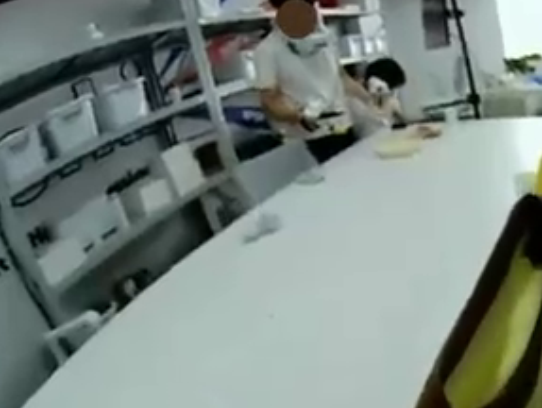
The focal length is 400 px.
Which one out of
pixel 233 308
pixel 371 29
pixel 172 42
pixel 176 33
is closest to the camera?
pixel 233 308

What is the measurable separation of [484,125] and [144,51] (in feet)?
8.27

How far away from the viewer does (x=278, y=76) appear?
1.88m

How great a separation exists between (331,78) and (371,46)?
288.5 cm

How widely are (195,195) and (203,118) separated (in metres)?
1.08

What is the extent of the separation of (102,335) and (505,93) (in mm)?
3260

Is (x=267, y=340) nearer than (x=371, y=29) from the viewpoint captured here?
Yes

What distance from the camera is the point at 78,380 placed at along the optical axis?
31.64 inches

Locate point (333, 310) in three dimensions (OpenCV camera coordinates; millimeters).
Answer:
(109, 190, 692)

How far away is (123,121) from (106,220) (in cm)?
57.6

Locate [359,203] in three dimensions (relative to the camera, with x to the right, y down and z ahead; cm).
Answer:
(26.0, -0.4, 117.0)

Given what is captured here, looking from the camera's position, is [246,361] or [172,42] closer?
[246,361]

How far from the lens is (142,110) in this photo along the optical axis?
2.39 metres

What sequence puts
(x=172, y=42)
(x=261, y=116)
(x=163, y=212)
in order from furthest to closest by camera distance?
1. (x=261, y=116)
2. (x=172, y=42)
3. (x=163, y=212)

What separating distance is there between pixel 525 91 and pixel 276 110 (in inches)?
89.47

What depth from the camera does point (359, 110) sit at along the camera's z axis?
2.06m

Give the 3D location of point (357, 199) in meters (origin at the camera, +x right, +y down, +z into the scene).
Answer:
(0.264, -0.016, 1.215)

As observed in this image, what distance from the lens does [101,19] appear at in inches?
106.85

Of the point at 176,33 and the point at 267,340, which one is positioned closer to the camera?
the point at 267,340

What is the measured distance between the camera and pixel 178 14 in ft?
8.99

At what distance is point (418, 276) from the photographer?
696mm

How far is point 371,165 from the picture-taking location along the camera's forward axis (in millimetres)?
1537

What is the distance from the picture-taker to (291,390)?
0.54m
